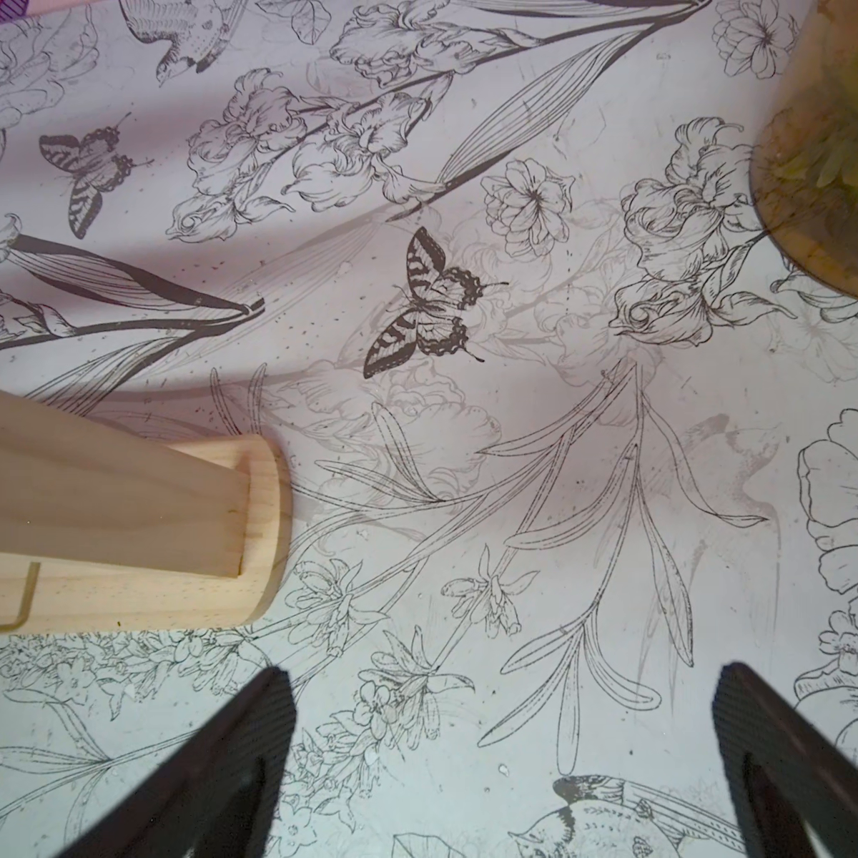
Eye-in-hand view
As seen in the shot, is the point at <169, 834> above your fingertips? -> no
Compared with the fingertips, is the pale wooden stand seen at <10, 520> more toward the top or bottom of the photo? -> top
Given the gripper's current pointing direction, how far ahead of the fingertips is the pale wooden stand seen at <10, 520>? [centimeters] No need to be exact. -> 5 centimeters
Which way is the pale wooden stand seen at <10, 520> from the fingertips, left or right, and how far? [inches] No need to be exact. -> left 6 inches
